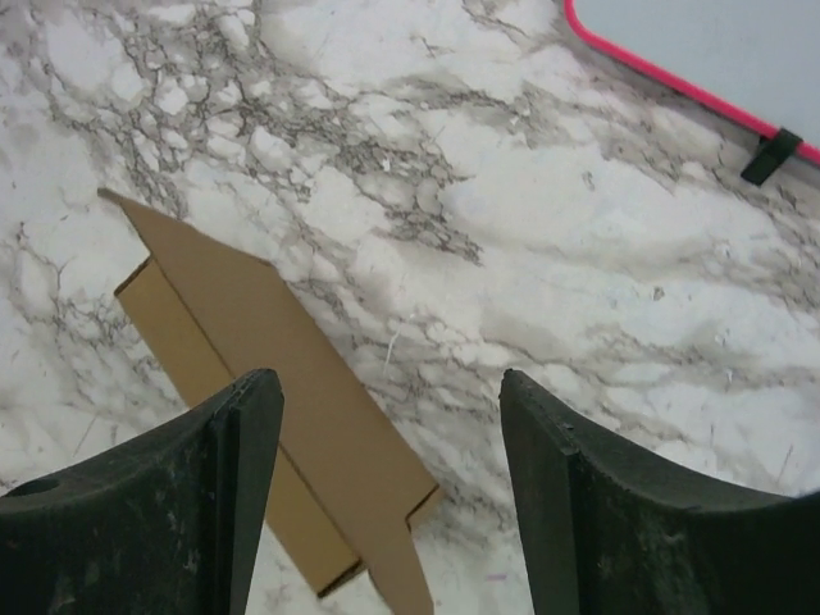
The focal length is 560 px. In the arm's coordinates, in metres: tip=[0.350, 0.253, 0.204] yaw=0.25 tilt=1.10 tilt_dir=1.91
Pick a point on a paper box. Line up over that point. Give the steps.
Paper box: pixel (247, 333)
Spot straight below the gripper: (457, 411)
Error right in the image ≈ -0.082 m
Error up in the image ≈ 0.030 m
Image right, in the arm's axes = (cos(yaw), sin(yaw)) = (cos(0.25), sin(0.25)) = (0.969, 0.247)
Image up, in the arm's axes = (-sin(yaw), cos(yaw)) = (-0.247, 0.969)
Move = error right × image right + error up × image up = -0.082 × (0.969, 0.247) + 0.030 × (-0.247, 0.969) = (-0.087, 0.009) m
Target = tip + move = (0.350, 0.253) + (-0.087, 0.009) = (0.263, 0.262) m
Distance to move = √((-0.087)² + 0.009²) = 0.087 m
Lined up to begin with (within 0.02 m)? 0.087 ≥ 0.02, so no
